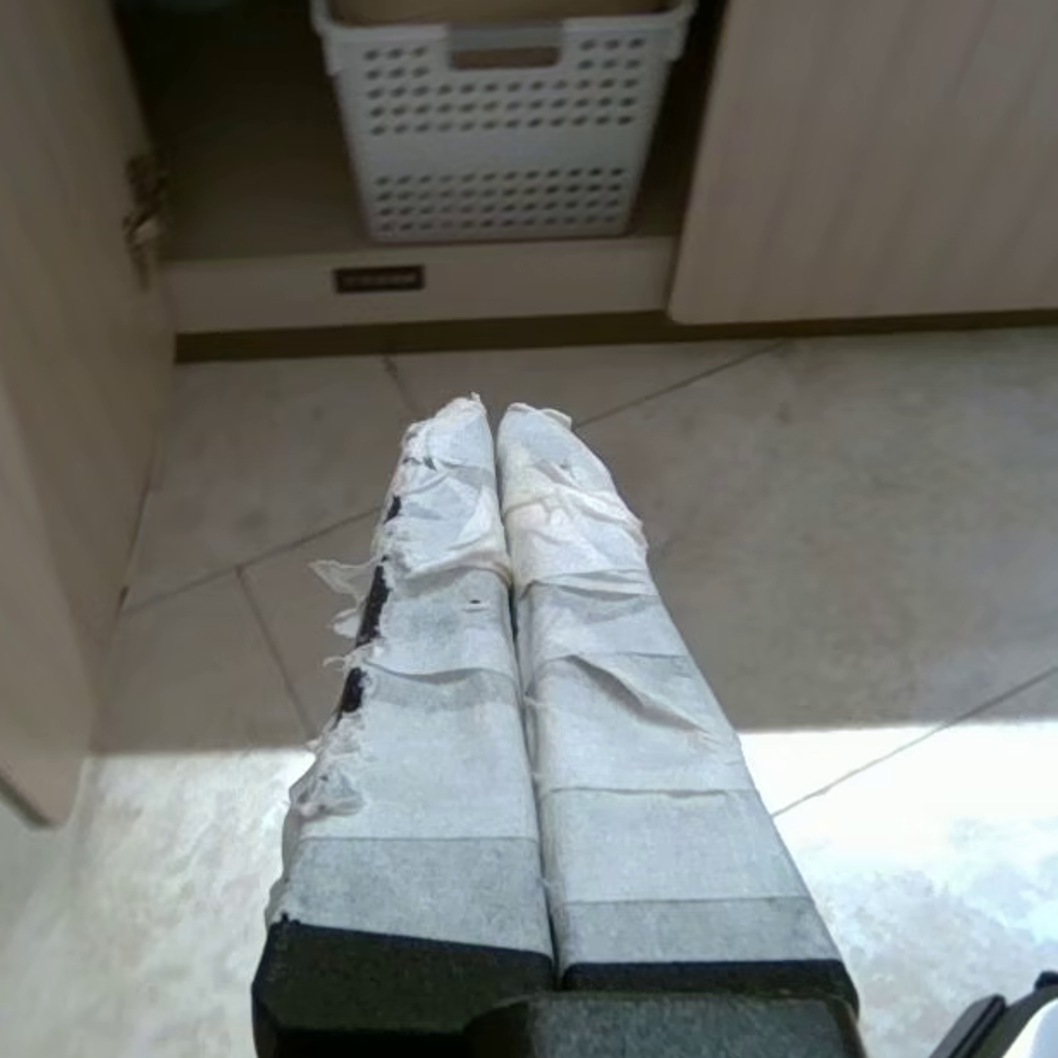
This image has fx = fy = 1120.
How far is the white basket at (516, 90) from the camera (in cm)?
80.9
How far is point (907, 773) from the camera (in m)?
0.743
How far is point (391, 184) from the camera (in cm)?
88.5
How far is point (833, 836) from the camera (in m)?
0.724
